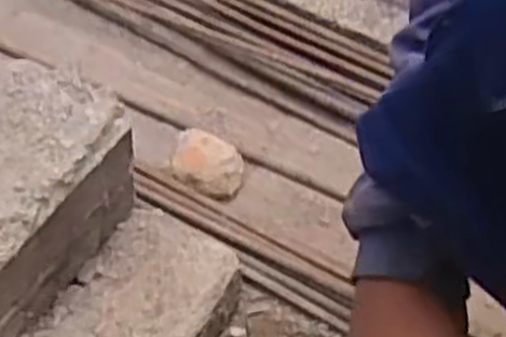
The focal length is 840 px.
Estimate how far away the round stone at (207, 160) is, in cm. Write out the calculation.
Edges: (174, 148), (243, 183)
True size ≈ 6.9 cm
Size in the image = sqrt((243 - 174)^2 + (183 - 148)^2) = 77 px
Distance from the camera = focal length * true size / size in the image = 840 * 6.9 / 77 = 75.3 cm
